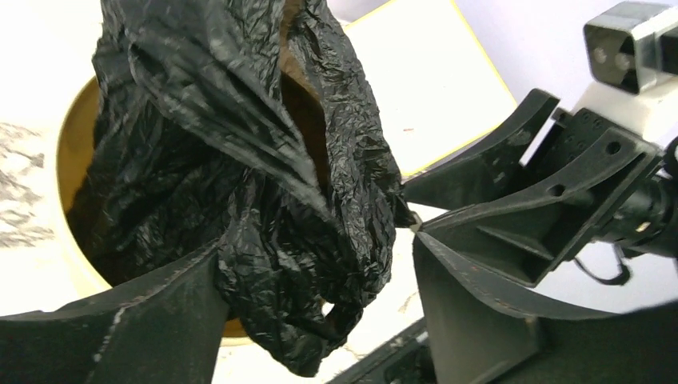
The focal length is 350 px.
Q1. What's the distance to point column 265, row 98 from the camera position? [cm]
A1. approx. 10.7 centimetres

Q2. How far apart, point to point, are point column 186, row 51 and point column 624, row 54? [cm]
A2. approx. 22.1 centimetres

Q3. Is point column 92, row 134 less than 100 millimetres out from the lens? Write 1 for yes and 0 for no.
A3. 0

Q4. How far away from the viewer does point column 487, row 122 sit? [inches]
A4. approx. 28.2 inches

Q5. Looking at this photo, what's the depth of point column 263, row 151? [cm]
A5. approx. 11.1 centimetres

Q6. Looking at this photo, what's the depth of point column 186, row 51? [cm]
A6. approx. 10.3 centimetres

